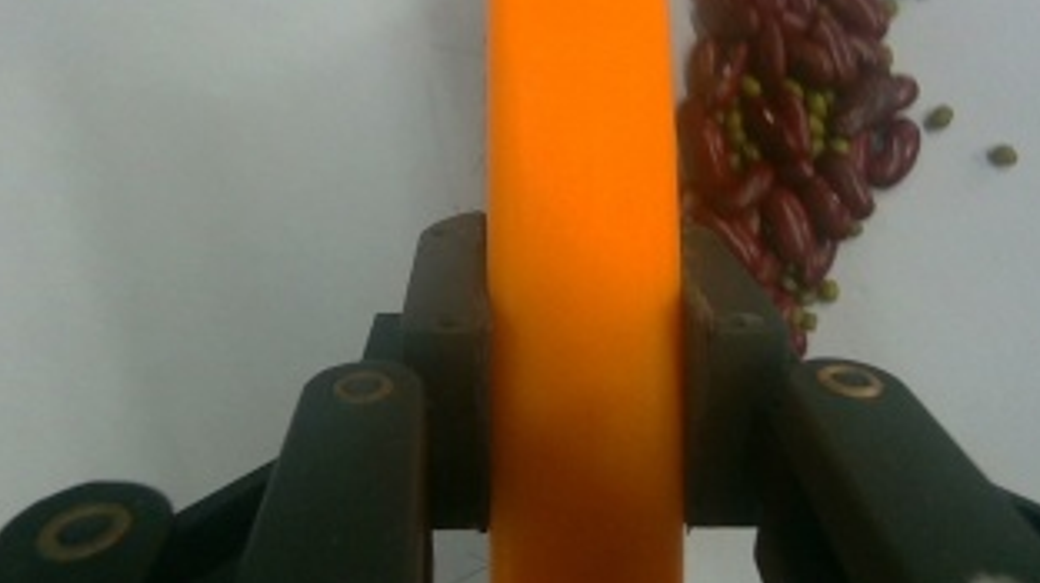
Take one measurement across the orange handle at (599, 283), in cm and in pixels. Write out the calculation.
True span: about 2.2 cm
Edges: (488, 283), (678, 283)
Apparent span = 678 - 488 = 190 px
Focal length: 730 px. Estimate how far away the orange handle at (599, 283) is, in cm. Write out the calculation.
Depth = focal length * true span / apparent span = 730 * 2.2 / 190 = 8.5 cm
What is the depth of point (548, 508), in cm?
8.0
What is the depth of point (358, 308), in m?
0.156
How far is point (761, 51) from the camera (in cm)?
15.5
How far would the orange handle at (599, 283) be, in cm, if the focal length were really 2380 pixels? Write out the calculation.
Depth = focal length * true span / apparent span = 2380 * 2.2 / 190 = 27.6 cm
